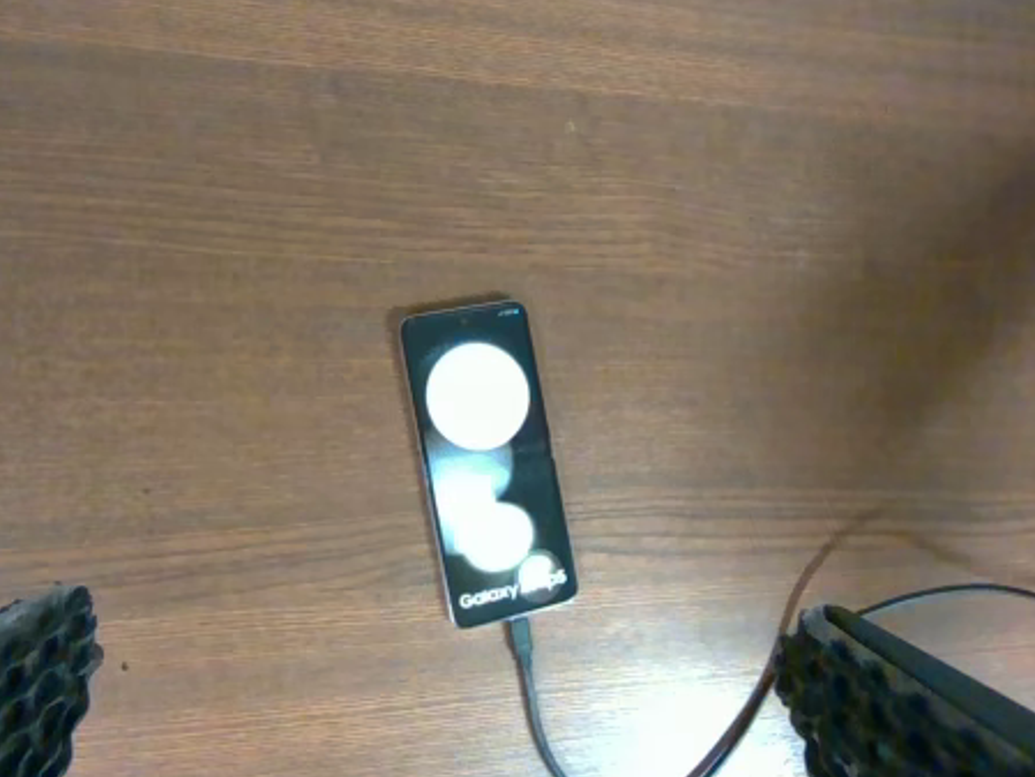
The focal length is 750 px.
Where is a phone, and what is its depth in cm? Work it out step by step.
Location: (492, 489)
Opposite edges: (458, 308), (516, 614)
Apparent size = sqrt((516 - 458)^2 + (614 - 308)^2) = 311 px
Physical size ≈ 16.4 cm
Depth = focal length * physical size / apparent size = 750 * 16.4 / 311 = 39.5 cm
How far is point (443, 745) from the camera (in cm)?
38.5
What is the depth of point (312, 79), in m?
0.398
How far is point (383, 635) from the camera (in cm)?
38.2
